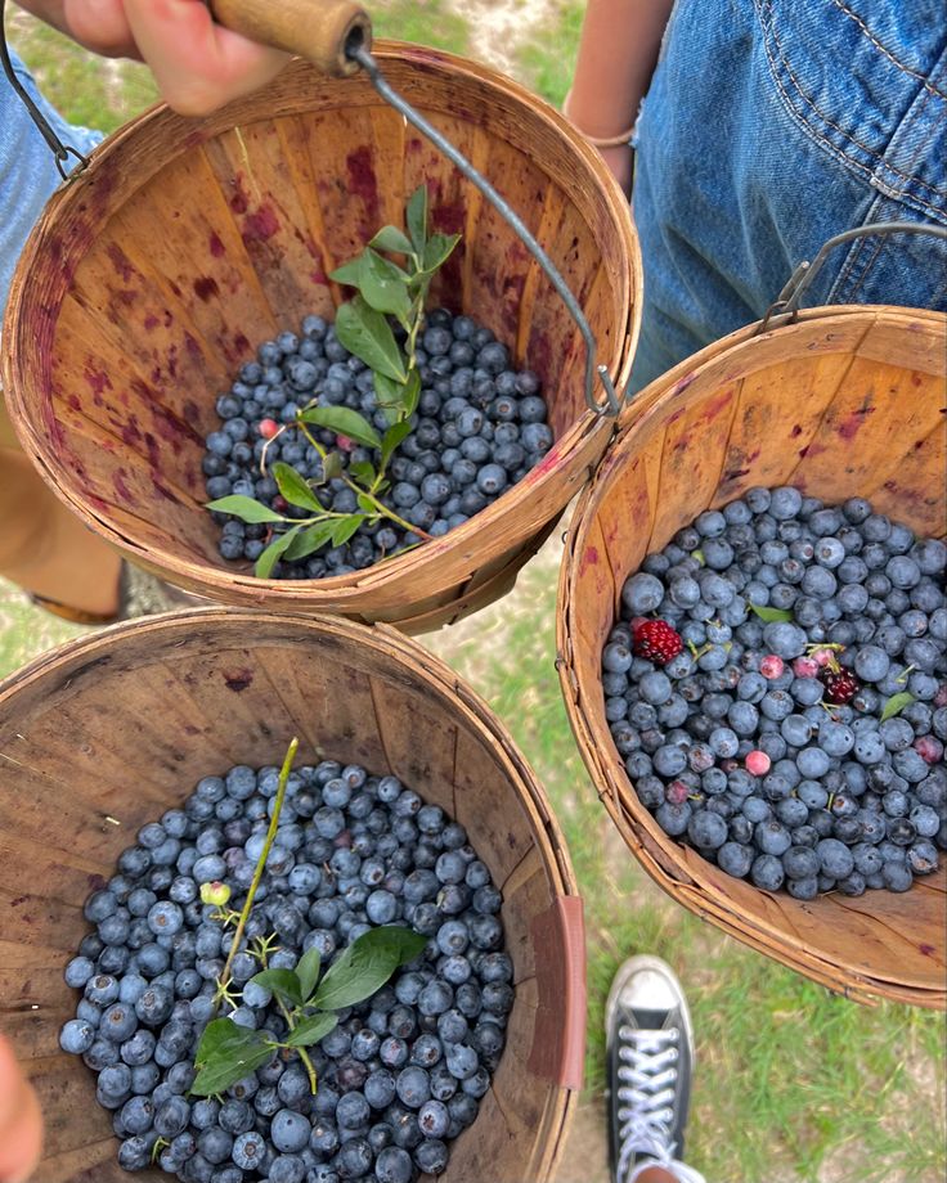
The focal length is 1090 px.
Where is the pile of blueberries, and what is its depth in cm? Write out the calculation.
Pixel: (422, 468)
Edges: (203, 466), (546, 409)
Size in the image = sqrt((546 - 203)^2 + (466 - 409)^2) = 348 px
Actual size: about 17.0 cm
Depth = focal length * actual size / size in the image = 1090 * 17.0 / 348 = 53.2 cm
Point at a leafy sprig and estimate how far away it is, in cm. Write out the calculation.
Pixel: (389, 386)
Edges: (269, 575), (423, 185)
Size in the image = sqrt((423 - 269)^2 + (575 - 185)^2) = 419 px
Actual size: about 19.6 cm
Depth = focal length * actual size / size in the image = 1090 * 19.6 / 419 = 51.0 cm
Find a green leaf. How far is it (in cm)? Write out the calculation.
Pixel: (367, 966)
Edges: (315, 1004), (416, 932)
Size in the image = sqrt((416 - 315)^2 + (1004 - 932)^2) = 124 px
Actual size: about 4.9 cm
Depth = focal length * actual size / size in the image = 1090 * 4.9 / 124 = 43.1 cm
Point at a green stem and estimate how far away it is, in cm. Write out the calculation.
Pixel: (260, 859)
Edges: (214, 1013), (296, 738)
Size in the image = sqrt((296 - 214)^2 + (1013 - 738)^2) = 287 px
Actual size: about 11.7 cm
Depth = focal length * actual size / size in the image = 1090 * 11.7 / 287 = 44.4 cm
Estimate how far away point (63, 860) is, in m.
0.472
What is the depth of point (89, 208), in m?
0.458
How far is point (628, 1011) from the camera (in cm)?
62.9
